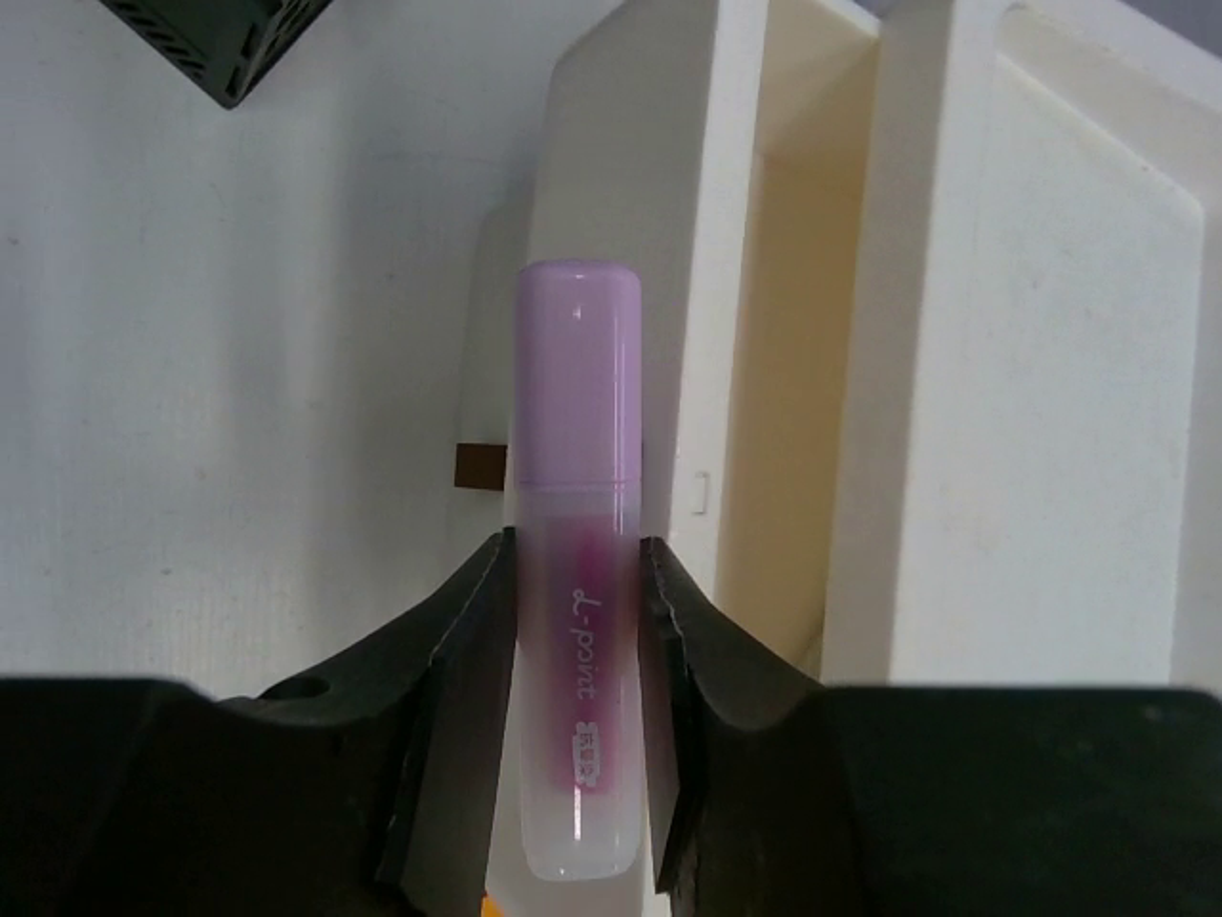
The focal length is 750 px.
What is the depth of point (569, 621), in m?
0.138
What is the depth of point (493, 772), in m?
0.111
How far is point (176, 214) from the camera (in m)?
0.294
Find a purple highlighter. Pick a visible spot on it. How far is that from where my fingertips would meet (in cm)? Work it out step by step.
Where the fingertips would meet: pixel (579, 553), depth: about 14.9 cm
Purple highlighter: pixel (577, 575), depth: about 13.8 cm
Ahead = object depth - fingertip depth = 13.8 - 14.9 = -1.1 cm
Right of the fingertips: about 0.0 cm
Down from the fingertips: about 0.3 cm
Total distance = sqrt(ahead^2 + right^2 + down^2) = sqrt((-1.1)^2 + 0.0^2 + 0.3^2) = 1.1 cm
